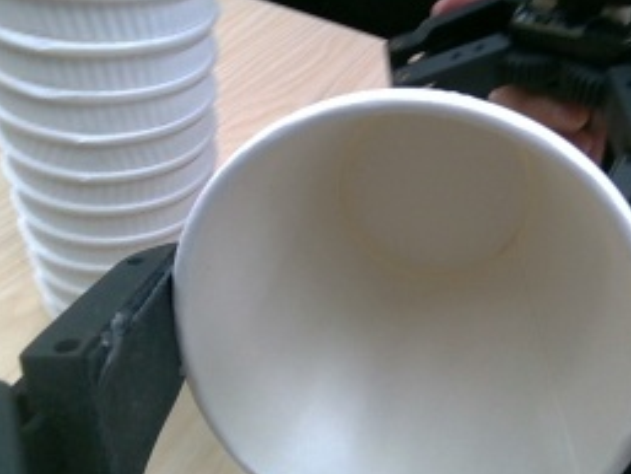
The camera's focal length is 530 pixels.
Which is at less depth: the spot at pixel 13,38 or the spot at pixel 504,180? spot at pixel 504,180
As seen in the photo, which lies farther from the camera: the spot at pixel 595,369 or the cup at 423,313? cup at 423,313
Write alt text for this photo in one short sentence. A black gripper by an empty white cup, with a stack of ribbed white cups on a wooden table.
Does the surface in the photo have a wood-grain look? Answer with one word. Yes
What is the range offset of the spot at pixel 610,106 behind the spot at pixel 116,45? I need it in centimeters. Number only. 2.9
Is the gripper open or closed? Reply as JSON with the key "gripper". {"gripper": "open"}
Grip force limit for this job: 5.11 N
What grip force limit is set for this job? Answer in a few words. 5.11 N
Say the depth of the spot at pixel 286,136. I need it in centimeters. Number only. 7.6
